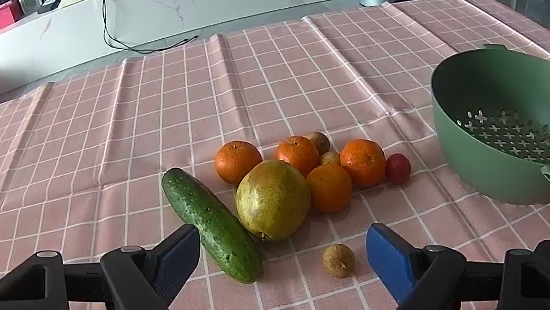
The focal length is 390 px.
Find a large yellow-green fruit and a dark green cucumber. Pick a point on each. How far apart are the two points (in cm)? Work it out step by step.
Large yellow-green fruit: at (273, 196), depth ≈ 30.3 cm
Dark green cucumber: at (224, 238), depth ≈ 30.1 cm
Gap in the image plane ≈ 5.2 cm
Depth gap = 30.3 - 30.1 = 0.2 cm
Straight-line distance = sqrt(gap in the image plane^2 + depth gap^2) = sqrt(5.2^2 + 0.2^2) = 5.2 cm
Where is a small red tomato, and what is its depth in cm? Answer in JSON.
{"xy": [399, 168], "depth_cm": 35.6}
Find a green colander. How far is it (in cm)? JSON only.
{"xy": [519, 126], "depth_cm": 40.2}
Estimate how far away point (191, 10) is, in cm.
174.4
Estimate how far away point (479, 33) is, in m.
0.603
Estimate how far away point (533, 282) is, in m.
0.079
